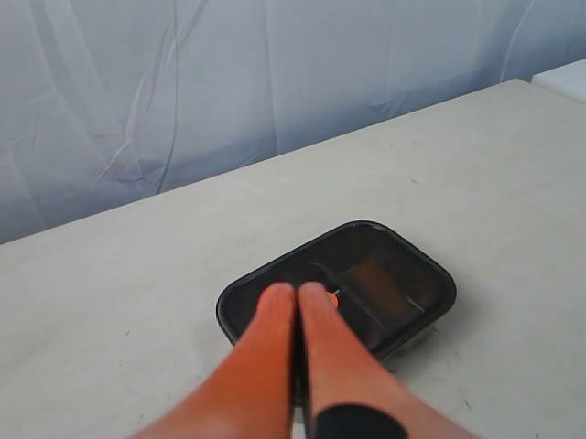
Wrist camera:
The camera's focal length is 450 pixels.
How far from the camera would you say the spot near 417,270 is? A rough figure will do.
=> 47 cm
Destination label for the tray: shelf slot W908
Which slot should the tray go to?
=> The tray should go to slot W908.
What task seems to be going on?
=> The gripper seems to be picking up or placing a small orange-red item in a black tray.
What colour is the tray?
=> Black
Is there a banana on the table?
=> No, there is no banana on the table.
